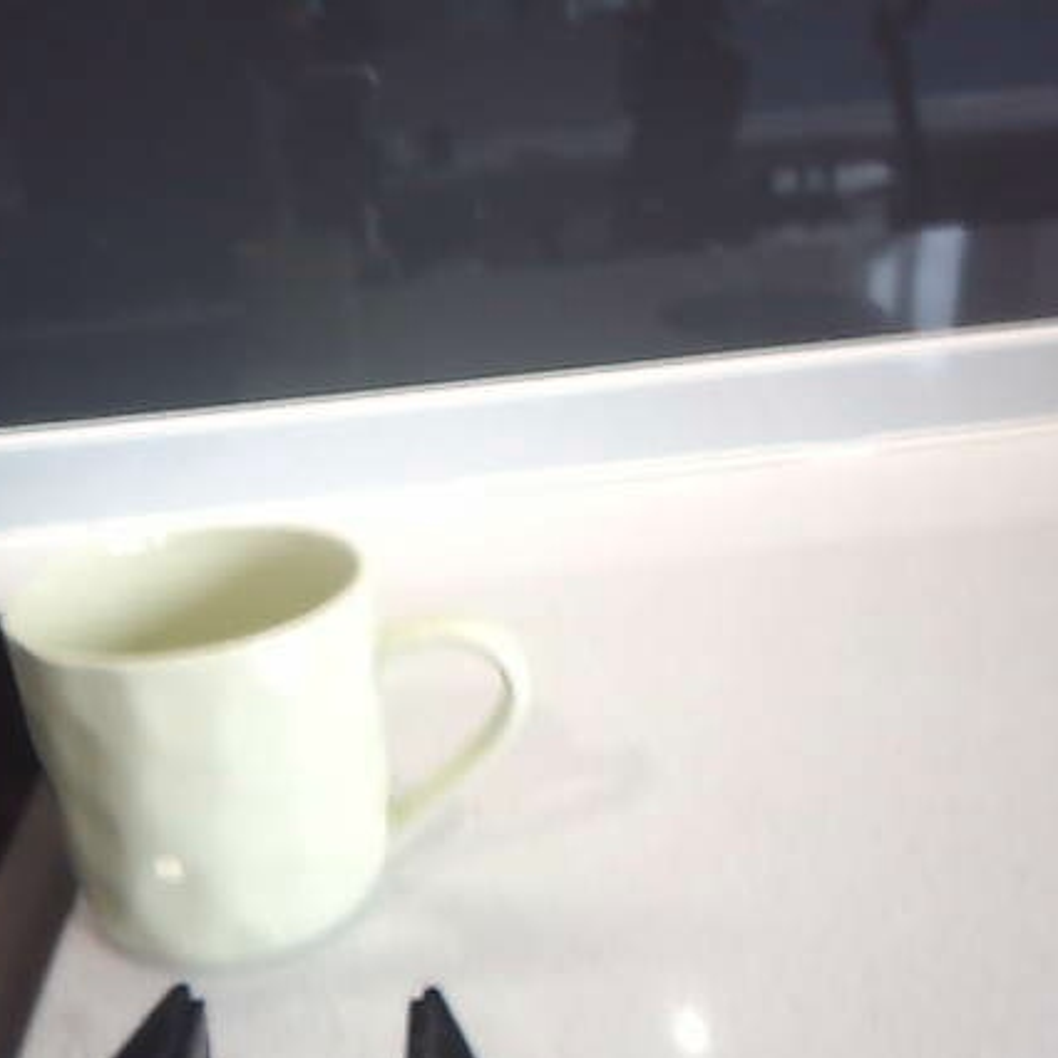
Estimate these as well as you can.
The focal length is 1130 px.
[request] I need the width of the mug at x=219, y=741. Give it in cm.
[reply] 11.9
